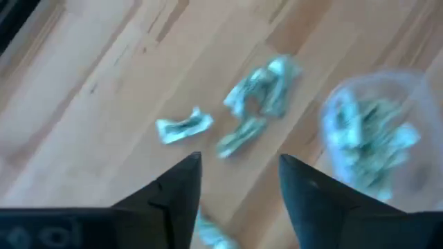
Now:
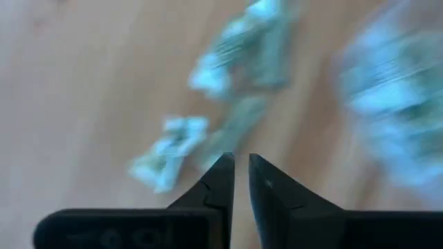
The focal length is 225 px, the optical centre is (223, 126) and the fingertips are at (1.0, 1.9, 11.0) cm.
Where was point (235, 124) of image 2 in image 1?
[243, 133]
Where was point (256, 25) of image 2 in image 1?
[271, 76]
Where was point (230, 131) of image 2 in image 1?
[239, 136]
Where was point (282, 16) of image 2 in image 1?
[286, 74]
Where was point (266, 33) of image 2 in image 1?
[276, 82]
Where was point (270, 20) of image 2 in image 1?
[279, 75]
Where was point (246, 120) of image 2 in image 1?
[250, 132]
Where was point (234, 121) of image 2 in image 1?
[243, 131]
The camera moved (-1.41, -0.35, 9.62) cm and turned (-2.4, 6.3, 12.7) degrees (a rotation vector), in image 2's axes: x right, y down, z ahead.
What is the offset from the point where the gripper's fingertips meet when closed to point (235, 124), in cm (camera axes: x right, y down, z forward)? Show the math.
In image 1: (243, 133)
Lens distortion: small
Corrected for the turn = (243, 133) rotated by (2.4, -6.3, -12.7) degrees = (218, 122)
Disparity in x = 218 − 235 = -17 px
Pixels from centre = 218 − 223 = -5 px
Depth = (focal length × move right − pixels from centre × move ahead) ÷ disparity = (225 × (-1.41) − (-5) × 9.62) ÷ (-17) = (-317.25 − (-48.1)) ÷ (-17) = -269.15 ÷ (-17) = 15.8 cm
Right of the camera = (x − centre x) × depth ÷ focal length = (235 − 223) × 15.8 ÷ 225 = 0.8 cm
Down from the camera = (y − centre y) × depth ÷ focal length = (124 − 126) × 15.8 ÷ 225 = -0.1 cm
Offset = (right, down, depth) − fingertips = (0.8, -0.1, 15.8) − (1.0, 1.9, 11.0) = (-0.2, -2.0, 4.8) cm
Between the fingers? no
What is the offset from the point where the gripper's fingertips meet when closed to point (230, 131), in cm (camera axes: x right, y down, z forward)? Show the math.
In image 1: (239, 136)
Lens distortion: small
Corrected for the turn = (239, 136) rotated by (2.4, -6.3, -12.7) degrees = (215, 126)
Disparity in x = 215 − 230 = -15 px
Pixels from centre = 215 − 223 = -8 px
Depth = (focal length × move right − pixels from centre × move ahead) ÷ disparity = (225 × (-1.41) − (-8) × 9.62) ÷ (-15) = (-317.25 − (-76.96)) ÷ (-15) = -240.29 ÷ (-15) = 16.0 cm
Right of the camera = (x − centre x) × depth ÷ focal length = (230 − 223) × 16.0 ÷ 225 = 0.5 cm
Down from the camera = (y − centre y) × depth ÷ focal length = (131 − 126) × 16.0 ÷ 225 = 0.4 cm
Offset = (right, down, depth) − fingertips = (0.5, 0.4, 16.0) − (1.0, 1.9, 11.0) = (-0.5, -1.5, 5.0) cm
Between the fingers? no
